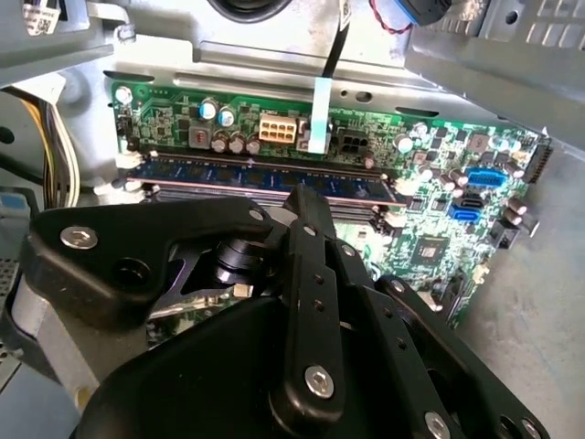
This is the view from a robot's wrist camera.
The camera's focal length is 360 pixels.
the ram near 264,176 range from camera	19cm
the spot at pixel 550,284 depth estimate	21cm
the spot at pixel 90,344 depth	6cm
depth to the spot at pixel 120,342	7cm
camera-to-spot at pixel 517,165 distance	21cm
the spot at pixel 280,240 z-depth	11cm
